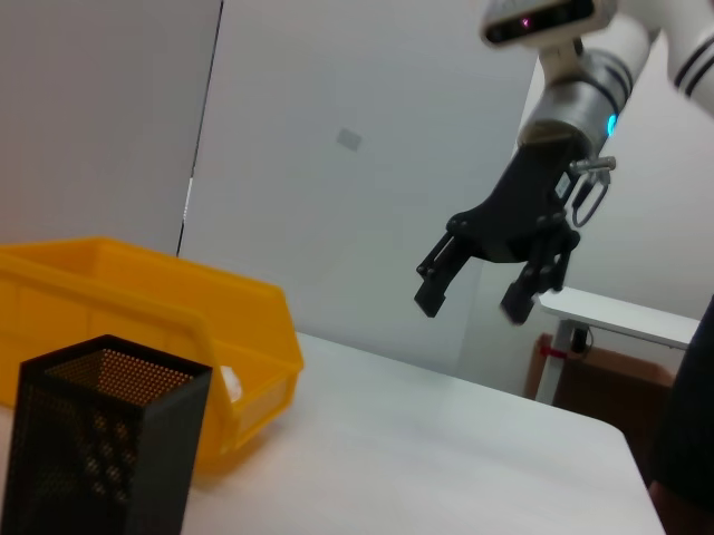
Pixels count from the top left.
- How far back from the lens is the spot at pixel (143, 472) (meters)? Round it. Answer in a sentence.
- The z-distance from the camera to the spot at pixel (143, 472) is 0.3 meters.
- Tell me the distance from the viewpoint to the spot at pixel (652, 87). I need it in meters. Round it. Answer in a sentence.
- Seen from the camera, the spot at pixel (652, 87) lies at a depth of 2.6 meters.
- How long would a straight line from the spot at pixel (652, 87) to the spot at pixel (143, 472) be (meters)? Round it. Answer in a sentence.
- The distance separating the spot at pixel (652, 87) and the spot at pixel (143, 472) is roughly 2.7 meters.
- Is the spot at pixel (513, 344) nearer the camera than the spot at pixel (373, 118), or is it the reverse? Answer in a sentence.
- Between the spot at pixel (513, 344) and the spot at pixel (373, 118), the lens is nearest to the spot at pixel (373, 118).
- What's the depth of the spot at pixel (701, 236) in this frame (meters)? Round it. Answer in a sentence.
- In camera coordinates, the spot at pixel (701, 236) has a depth of 2.7 meters.
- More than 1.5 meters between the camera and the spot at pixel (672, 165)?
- Yes.
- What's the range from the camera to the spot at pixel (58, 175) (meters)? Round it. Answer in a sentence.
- Measured from the camera, the spot at pixel (58, 175) is 0.6 meters away.
